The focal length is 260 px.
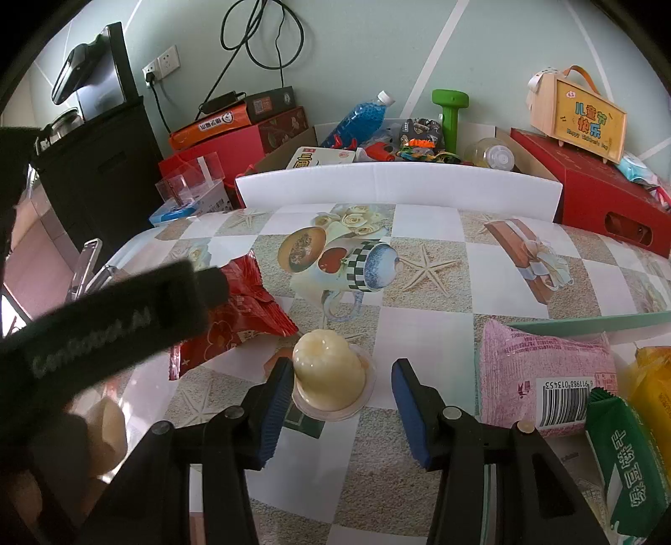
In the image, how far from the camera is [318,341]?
0.115 metres

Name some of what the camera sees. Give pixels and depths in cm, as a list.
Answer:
- desk (420, 327): 15.2 cm
- red snack bag (239, 319): 13.1 cm

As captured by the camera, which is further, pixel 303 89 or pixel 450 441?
pixel 303 89

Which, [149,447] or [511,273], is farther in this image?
[511,273]

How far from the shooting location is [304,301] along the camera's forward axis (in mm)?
179

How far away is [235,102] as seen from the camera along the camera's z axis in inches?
13.17

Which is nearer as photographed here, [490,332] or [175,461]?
[175,461]

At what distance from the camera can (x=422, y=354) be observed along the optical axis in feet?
0.460

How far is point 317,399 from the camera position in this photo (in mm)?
123

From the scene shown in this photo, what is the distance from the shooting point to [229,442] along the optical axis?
0.198 ft

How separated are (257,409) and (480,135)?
0.592m

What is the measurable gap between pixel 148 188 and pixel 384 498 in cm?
67.2

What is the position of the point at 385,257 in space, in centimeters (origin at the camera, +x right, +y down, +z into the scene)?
(3.5, -2.9, 19.1)

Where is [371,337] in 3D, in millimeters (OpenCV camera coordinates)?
(19, 25, 153)

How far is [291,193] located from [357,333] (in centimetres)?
21.3

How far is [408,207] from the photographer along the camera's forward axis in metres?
0.234

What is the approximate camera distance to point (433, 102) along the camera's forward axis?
0.397 m

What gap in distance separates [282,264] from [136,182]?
512 mm
